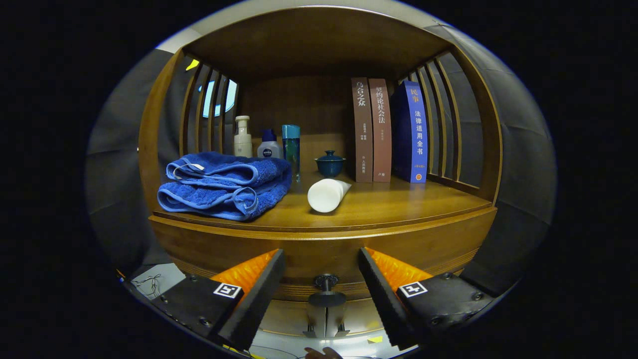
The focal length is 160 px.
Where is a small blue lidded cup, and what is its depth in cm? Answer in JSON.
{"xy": [329, 163], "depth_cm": 35.4}
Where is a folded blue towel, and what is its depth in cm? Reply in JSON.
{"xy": [224, 184], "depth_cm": 15.6}
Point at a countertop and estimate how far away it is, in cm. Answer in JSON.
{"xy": [389, 204], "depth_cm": 19.3}
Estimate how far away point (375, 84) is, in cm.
27.4
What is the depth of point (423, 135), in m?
0.278
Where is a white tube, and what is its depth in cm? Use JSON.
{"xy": [326, 194], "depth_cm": 17.2}
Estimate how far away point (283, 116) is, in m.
0.437
